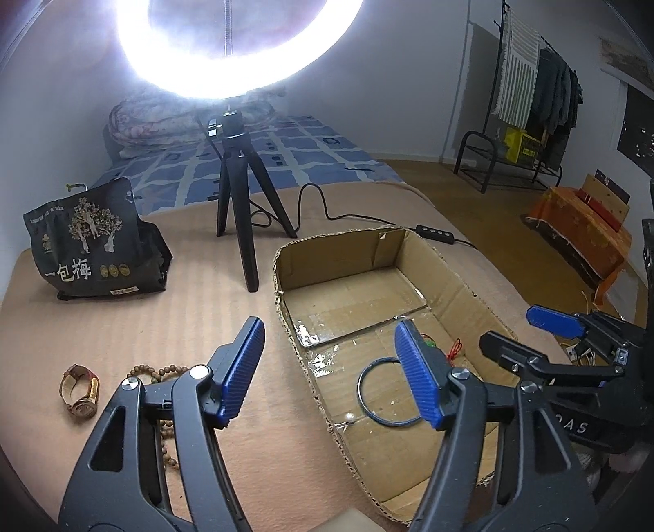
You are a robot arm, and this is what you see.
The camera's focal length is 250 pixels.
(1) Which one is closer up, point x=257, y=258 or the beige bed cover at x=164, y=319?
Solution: the beige bed cover at x=164, y=319
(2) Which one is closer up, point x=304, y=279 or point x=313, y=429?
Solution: point x=313, y=429
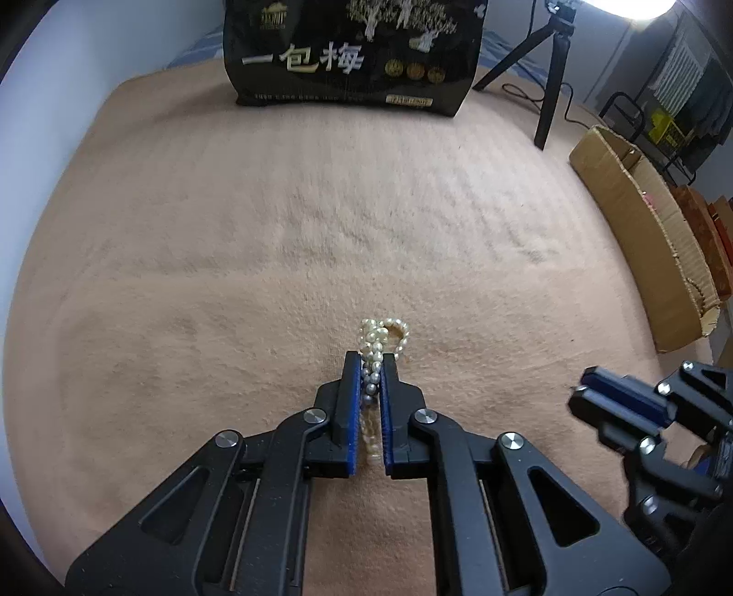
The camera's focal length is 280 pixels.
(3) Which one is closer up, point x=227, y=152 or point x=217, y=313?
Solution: point x=217, y=313
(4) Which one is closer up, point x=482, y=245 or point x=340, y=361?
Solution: point x=340, y=361
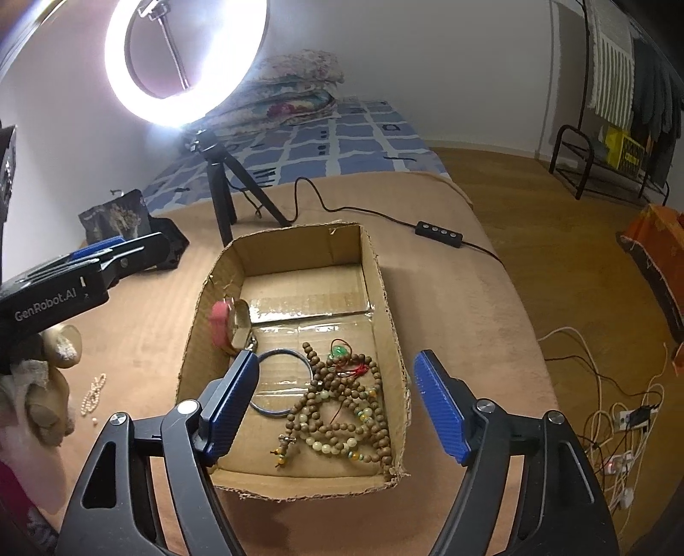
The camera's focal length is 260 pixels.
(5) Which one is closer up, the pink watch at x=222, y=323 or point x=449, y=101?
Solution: the pink watch at x=222, y=323
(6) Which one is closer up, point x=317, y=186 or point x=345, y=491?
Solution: point x=345, y=491
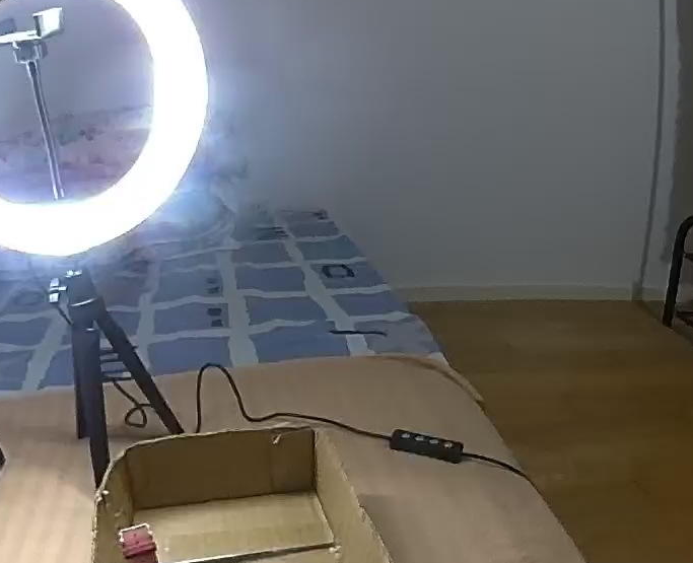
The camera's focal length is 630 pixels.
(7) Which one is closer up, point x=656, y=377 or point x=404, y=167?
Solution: point x=656, y=377
